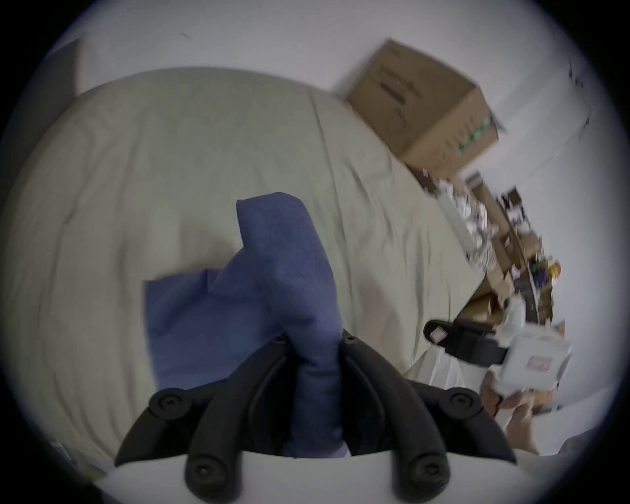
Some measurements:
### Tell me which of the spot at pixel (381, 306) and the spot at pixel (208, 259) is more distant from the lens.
spot at pixel (381, 306)

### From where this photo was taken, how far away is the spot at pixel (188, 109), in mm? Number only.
288

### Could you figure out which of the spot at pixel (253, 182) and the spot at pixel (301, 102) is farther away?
spot at pixel (301, 102)

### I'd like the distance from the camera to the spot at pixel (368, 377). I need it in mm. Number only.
62

